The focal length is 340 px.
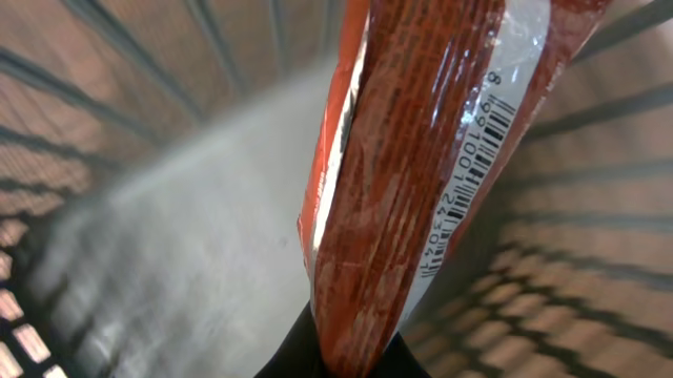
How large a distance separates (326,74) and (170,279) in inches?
8.42

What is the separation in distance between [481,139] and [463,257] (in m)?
0.255

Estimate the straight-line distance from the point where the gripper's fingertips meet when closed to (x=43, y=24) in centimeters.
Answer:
16.9

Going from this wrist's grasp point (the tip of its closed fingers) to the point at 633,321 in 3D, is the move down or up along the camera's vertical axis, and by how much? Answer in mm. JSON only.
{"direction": "down", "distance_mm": 36}

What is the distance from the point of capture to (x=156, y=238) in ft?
0.901

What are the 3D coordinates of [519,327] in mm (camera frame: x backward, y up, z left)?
(-217, -88, -115)

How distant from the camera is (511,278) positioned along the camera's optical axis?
0.853 feet

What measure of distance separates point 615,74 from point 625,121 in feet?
0.092

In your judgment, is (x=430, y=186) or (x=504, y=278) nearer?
(x=430, y=186)

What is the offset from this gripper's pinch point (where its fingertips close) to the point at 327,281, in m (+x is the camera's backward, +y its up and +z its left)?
(0.033, 0.017, 0.001)

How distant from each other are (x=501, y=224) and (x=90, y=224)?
13.07 inches

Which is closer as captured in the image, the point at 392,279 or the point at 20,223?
the point at 392,279

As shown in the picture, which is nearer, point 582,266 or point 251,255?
point 582,266

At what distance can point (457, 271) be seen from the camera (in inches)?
11.43

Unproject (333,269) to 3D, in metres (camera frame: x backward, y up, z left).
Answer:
(-0.063, -0.015, 0.001)

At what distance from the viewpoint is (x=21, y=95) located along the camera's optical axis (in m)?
0.170

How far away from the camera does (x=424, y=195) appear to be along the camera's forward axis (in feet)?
0.199

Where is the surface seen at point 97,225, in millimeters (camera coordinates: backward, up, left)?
(-267, -28, 191)

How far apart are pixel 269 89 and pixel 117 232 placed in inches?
6.60

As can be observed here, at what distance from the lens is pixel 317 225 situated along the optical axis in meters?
0.066

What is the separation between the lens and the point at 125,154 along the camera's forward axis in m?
0.257

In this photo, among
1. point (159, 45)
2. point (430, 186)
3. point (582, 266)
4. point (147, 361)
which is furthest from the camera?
point (147, 361)

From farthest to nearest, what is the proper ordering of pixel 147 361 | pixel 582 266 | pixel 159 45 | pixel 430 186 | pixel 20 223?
1. pixel 147 361
2. pixel 20 223
3. pixel 582 266
4. pixel 159 45
5. pixel 430 186

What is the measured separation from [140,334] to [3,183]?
143mm

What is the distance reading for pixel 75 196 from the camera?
25.9cm

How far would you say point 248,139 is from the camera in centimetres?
28.4

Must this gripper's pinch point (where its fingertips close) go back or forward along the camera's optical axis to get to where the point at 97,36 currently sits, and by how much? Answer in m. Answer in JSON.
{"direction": "forward", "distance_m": 0.068}
